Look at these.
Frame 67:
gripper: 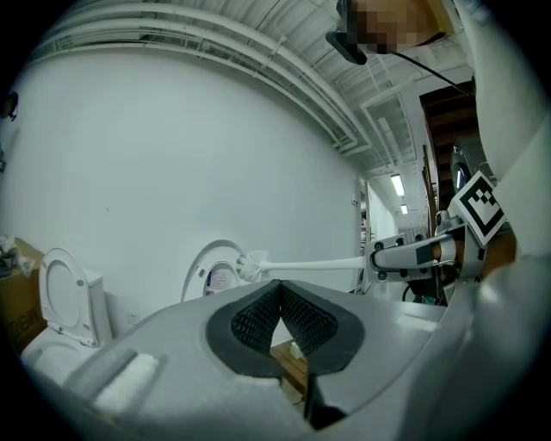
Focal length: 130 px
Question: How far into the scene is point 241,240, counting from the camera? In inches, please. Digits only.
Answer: 32.7

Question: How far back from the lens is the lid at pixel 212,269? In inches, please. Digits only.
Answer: 25.5

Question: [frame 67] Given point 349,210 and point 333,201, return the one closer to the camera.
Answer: point 333,201

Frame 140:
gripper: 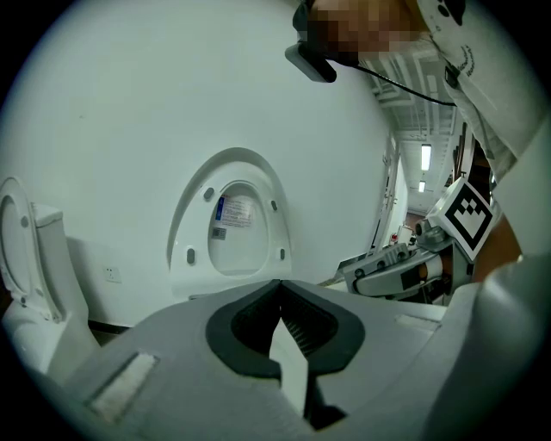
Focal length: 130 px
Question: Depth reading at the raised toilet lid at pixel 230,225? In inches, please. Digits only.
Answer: 17.3

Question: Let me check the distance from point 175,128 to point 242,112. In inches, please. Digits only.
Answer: 10.6

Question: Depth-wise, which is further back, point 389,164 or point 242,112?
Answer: point 389,164

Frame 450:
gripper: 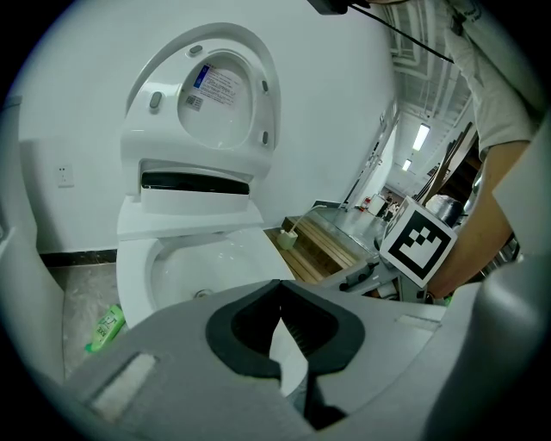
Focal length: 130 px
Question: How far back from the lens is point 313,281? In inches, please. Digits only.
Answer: 29.2

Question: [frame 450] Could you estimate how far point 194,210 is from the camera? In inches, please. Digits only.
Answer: 11.9

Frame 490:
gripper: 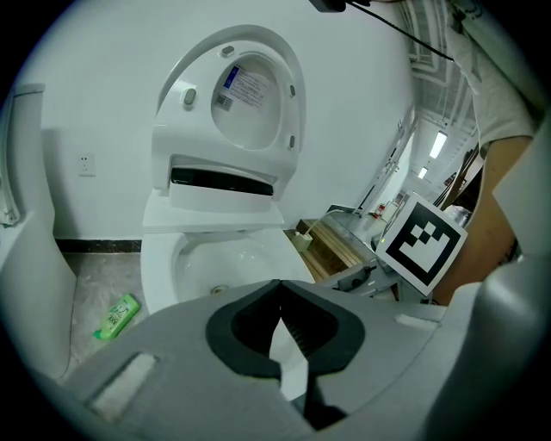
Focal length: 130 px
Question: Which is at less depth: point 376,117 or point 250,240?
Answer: point 250,240

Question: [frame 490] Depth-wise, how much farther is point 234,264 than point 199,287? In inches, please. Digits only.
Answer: 4.1

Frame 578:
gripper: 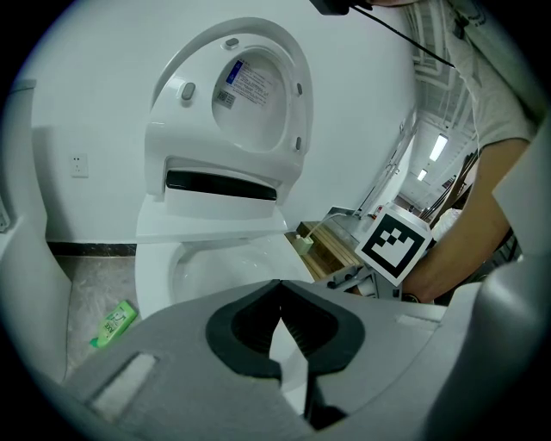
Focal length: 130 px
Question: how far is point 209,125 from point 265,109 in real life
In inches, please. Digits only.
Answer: 8.5

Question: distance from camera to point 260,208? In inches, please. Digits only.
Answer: 14.8

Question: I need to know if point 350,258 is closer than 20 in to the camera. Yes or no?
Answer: No

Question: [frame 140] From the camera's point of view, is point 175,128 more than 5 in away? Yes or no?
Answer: Yes

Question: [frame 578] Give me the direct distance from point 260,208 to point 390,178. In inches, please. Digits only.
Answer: 91.5

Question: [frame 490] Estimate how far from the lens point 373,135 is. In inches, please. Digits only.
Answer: 37.2

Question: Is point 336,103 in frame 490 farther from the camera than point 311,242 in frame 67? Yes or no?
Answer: No

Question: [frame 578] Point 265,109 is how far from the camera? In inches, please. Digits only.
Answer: 12.6

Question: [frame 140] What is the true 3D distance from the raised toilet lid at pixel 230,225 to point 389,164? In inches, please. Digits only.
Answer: 93.3

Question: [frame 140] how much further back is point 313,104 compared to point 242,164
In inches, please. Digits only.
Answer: 5.7

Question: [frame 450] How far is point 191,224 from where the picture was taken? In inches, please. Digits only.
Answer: 11.5

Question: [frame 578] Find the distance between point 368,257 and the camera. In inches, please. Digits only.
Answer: 5.0

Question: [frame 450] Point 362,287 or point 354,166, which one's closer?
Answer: point 362,287

